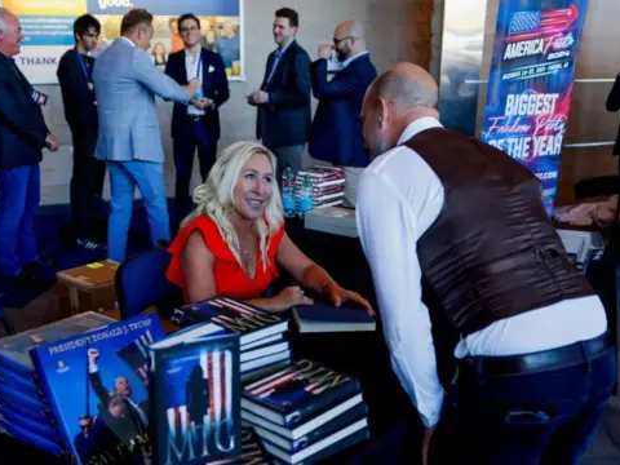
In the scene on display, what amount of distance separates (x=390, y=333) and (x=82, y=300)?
2.18m

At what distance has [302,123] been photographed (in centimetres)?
468

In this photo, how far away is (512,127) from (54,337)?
3.60 m

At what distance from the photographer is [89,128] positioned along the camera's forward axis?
4.80 meters

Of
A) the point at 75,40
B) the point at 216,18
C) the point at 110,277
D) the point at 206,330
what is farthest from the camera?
the point at 216,18

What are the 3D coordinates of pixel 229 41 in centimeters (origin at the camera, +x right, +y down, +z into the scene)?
(-76, -179, 618)

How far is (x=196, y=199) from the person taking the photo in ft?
6.91

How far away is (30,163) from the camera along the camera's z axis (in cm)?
392

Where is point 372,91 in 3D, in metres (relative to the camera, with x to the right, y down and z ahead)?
(0.14, -0.32, 1.52)

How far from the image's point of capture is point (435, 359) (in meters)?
1.39

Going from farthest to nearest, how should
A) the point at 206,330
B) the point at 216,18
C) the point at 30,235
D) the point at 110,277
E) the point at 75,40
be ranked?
the point at 216,18 → the point at 75,40 → the point at 30,235 → the point at 110,277 → the point at 206,330

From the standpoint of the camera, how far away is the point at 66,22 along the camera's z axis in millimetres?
5665

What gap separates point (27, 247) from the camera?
4233 mm

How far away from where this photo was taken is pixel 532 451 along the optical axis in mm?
1363

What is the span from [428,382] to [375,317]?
1.95ft

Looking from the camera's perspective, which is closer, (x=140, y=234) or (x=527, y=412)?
(x=527, y=412)

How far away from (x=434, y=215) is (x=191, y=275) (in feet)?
2.98

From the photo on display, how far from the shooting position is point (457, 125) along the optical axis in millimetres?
4454

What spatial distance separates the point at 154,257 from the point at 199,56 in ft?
10.1

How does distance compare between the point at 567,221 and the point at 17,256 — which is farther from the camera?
the point at 567,221

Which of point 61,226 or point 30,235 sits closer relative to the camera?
point 30,235

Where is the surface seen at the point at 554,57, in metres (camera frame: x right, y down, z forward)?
(1.52, -1.09, 4.20)

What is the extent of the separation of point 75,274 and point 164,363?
2.47 m
